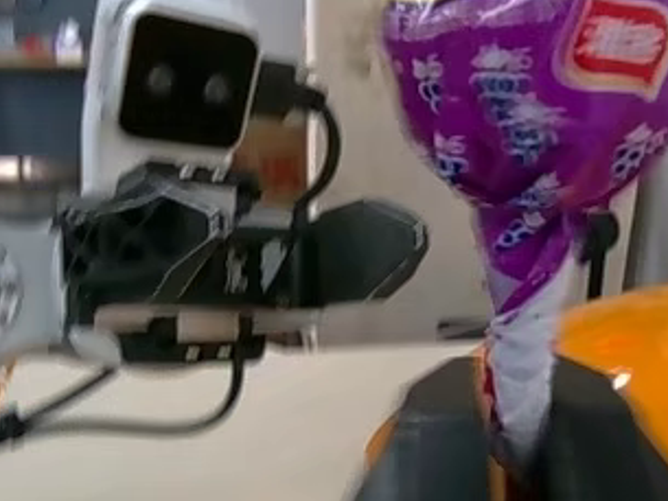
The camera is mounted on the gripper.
In this photo, does the point at (x=563, y=33) lie less than 1 in from the point the shot was taken from? Answer in JSON. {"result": false}
In this photo, does the point at (x=235, y=316) lie less than 5 in from the point the shot was taken from? Answer in JSON. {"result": false}
In this photo, does the point at (x=572, y=66) lie less than 1 in from the point the shot was taken from? Answer in JSON. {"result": false}
In this photo, does the point at (x=539, y=456) lie less than 5 in from the point the shot was taken from? Answer in JSON. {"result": true}
In this photo, does the point at (x=539, y=14) lie less than 1.8 in from the point the shot was taken from? Answer in JSON. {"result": false}
In this photo, does the point at (x=123, y=287) lie less than 4 in from the point the shot was taken from? Answer in JSON. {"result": false}
If I'm looking through this camera, how far away is the point at (x=283, y=243) in inches? Answer in JSON. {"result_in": 10.9}
